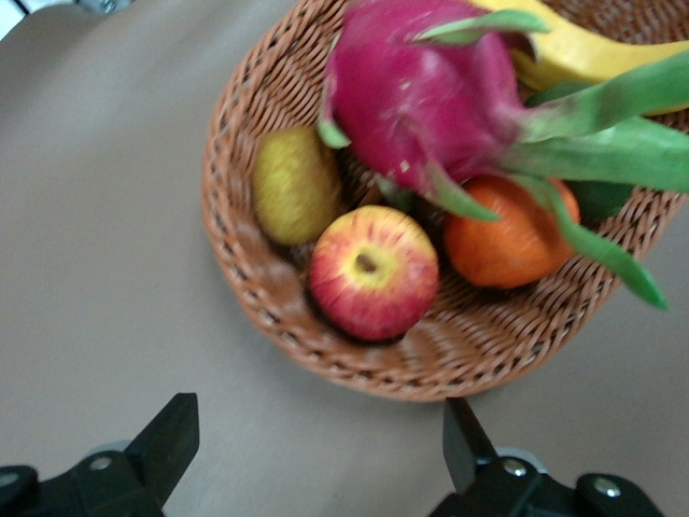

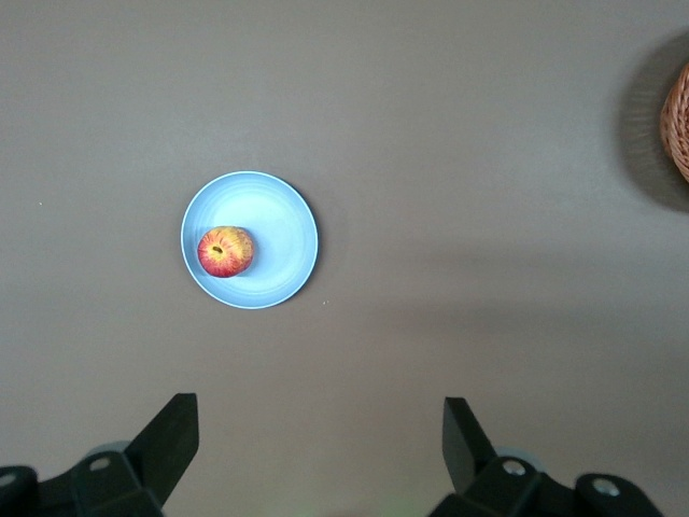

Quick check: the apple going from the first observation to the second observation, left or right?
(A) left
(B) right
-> A
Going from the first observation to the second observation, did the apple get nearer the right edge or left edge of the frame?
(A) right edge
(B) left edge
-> B
